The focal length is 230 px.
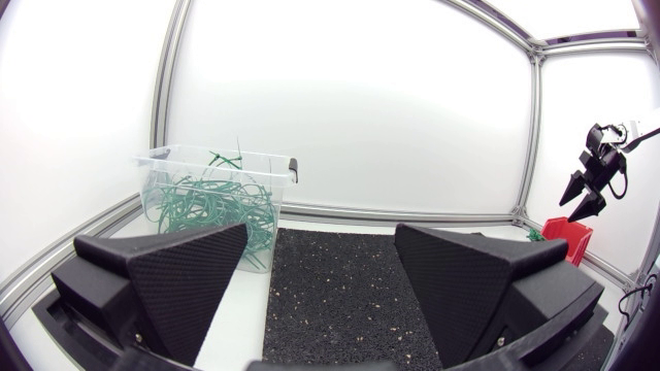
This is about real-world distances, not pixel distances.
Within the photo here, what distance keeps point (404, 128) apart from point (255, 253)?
515mm

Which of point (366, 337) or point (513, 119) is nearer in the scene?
point (366, 337)

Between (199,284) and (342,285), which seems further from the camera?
(342,285)

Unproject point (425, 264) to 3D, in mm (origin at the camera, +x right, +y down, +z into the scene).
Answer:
(40, 36, 77)

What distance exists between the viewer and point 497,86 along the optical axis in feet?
2.096

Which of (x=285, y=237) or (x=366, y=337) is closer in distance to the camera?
(x=366, y=337)

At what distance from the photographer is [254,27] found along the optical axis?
534 millimetres

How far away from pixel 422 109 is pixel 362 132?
0.200 metres

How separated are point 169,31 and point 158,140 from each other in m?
0.307

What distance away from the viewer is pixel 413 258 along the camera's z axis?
0.282ft

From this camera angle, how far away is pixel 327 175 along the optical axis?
63.8cm

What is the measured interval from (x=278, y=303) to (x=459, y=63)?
2.636 feet

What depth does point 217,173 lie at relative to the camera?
0.968 ft

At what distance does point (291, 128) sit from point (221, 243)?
54.4 cm

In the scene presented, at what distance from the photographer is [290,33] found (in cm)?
54.9

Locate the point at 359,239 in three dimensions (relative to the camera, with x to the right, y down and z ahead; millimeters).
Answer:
(88, 161, 503)

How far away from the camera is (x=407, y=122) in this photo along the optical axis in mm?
631

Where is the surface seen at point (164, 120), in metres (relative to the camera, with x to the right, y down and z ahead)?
(-0.421, -0.130, 0.523)

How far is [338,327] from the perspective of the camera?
9.58 inches

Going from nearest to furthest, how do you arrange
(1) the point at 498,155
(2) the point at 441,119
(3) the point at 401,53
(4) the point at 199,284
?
(4) the point at 199,284, (3) the point at 401,53, (2) the point at 441,119, (1) the point at 498,155

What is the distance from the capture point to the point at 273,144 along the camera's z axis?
1.989ft

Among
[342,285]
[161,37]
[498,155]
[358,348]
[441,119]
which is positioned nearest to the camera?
[358,348]

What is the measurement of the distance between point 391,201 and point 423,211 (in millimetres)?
124
